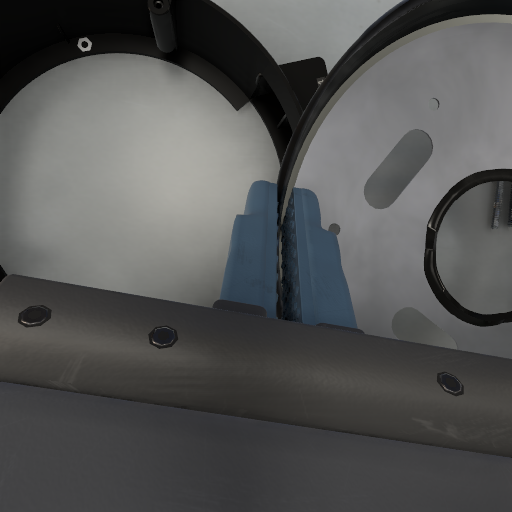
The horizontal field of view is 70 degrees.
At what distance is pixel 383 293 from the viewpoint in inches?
6.85

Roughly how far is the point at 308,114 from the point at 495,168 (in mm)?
106

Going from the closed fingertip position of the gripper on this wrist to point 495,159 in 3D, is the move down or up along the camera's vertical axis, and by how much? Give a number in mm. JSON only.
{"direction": "up", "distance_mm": 26}

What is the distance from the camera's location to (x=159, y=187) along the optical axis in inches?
9.61

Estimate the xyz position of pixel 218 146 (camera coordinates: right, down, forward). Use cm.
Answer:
(-2.6, -7.5, 24.8)

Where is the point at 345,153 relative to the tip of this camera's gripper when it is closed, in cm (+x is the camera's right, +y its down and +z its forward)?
(3.1, -2.6, 1.6)

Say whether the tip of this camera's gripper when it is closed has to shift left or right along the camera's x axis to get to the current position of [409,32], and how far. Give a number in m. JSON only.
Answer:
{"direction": "right", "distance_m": 0.060}

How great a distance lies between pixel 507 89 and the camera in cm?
17.6

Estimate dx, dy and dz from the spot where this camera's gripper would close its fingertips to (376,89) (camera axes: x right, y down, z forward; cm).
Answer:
(4.6, -5.6, 1.5)

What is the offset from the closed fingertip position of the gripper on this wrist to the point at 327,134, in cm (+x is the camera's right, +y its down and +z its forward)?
(2.3, -3.4, 1.4)

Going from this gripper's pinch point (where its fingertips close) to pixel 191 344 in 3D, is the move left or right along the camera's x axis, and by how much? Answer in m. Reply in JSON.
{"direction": "left", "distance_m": 0.021}

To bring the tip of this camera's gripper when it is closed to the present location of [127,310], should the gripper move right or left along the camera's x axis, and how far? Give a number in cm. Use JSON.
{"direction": "left", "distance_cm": 3.2}

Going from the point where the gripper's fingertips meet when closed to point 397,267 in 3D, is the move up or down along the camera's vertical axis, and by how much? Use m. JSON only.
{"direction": "down", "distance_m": 0.026}

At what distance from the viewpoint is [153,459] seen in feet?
0.15

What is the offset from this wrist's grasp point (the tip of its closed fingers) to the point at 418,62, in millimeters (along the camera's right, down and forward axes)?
(66, -69, 17)

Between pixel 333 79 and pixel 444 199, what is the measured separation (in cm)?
7.8

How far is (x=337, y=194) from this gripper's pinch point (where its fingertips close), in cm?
3.3

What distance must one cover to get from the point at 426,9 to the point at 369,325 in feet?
0.47

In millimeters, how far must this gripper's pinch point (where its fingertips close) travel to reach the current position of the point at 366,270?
55

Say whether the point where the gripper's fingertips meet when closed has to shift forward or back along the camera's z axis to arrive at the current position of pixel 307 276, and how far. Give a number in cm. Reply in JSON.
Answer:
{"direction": "back", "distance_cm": 5.0}
